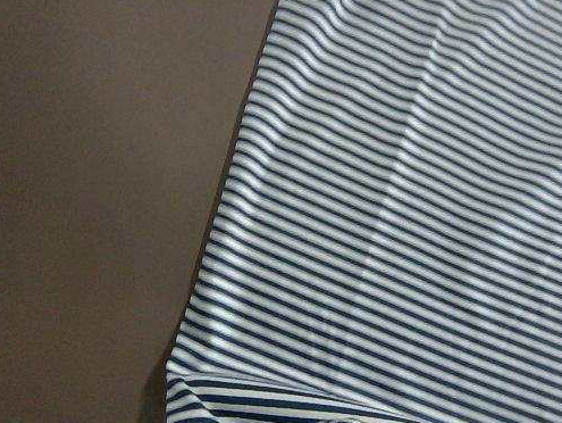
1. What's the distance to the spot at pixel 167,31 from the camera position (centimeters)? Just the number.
29.1
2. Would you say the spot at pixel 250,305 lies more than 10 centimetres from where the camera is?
Yes.
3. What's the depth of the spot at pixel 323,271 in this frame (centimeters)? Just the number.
29.0
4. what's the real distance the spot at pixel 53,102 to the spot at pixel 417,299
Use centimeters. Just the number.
22.4
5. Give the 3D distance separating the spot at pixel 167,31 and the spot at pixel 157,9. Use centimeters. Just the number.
1.4
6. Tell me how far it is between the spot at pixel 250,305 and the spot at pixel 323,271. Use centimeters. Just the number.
4.4
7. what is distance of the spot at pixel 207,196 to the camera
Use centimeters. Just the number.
28.3
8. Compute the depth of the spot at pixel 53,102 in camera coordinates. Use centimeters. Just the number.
27.9
